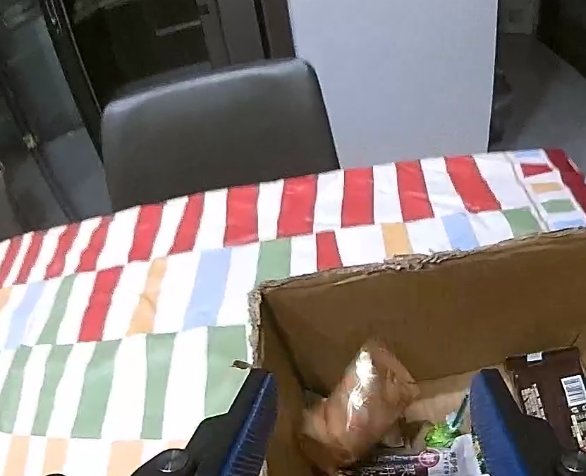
farther target (point (231, 7), point (126, 5)): Point (126, 5).
point (78, 43) / point (231, 7) distance: 0.55 metres.
distant one of point (78, 43), point (137, 3): Point (137, 3).
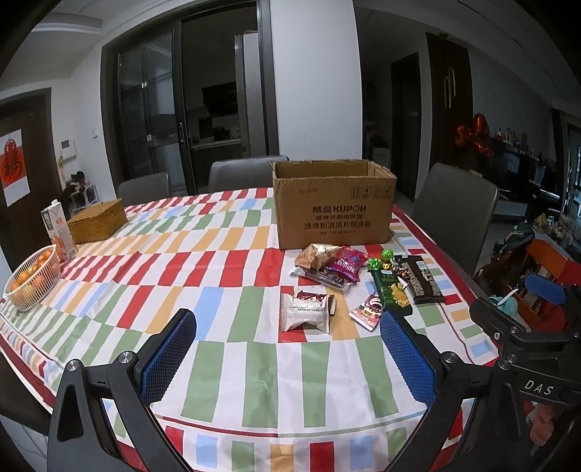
farther target (point (186, 409), point (217, 236)): Point (217, 236).
point (286, 59) / point (345, 191) distance: 1.37 metres.
distant one of point (321, 228), point (284, 434): Point (321, 228).
